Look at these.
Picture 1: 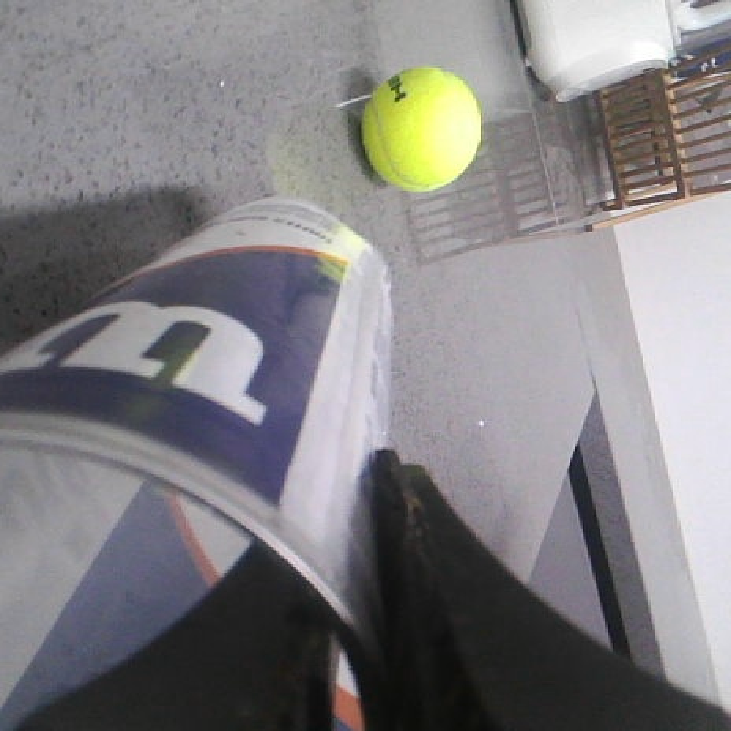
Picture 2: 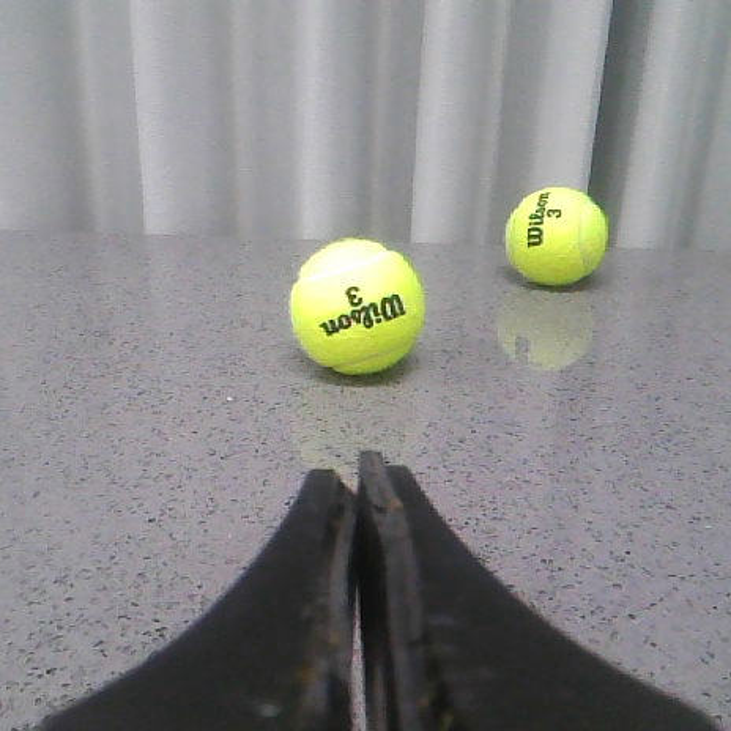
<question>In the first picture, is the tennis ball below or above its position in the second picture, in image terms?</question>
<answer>Above.</answer>
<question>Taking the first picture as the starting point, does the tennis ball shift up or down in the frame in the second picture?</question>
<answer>Down.</answer>
